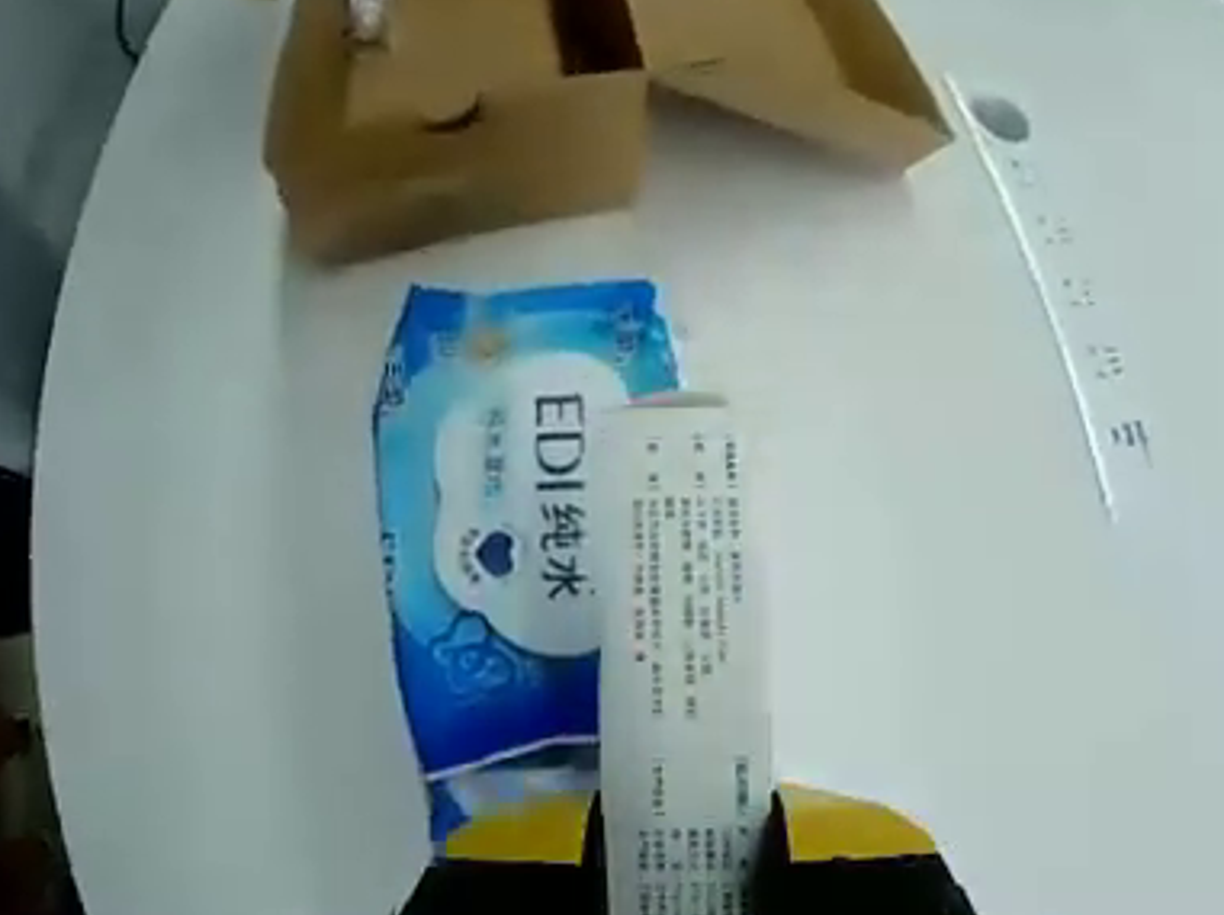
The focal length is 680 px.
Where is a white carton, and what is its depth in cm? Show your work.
Position in the image: (673, 569)
Edges: (602, 728), (766, 722)
Apparent size = sqrt((766 - 602)**2 + (728 - 722)**2) = 164 px
True size ~ 2.6 cm
Distance from the camera = focal length * true size / apparent size = 680 * 2.6 / 164 = 10.8 cm
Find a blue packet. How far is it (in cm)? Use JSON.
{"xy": [496, 386], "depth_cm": 24.4}
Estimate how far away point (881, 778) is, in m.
0.259
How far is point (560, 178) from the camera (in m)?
0.272
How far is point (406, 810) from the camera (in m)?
0.238
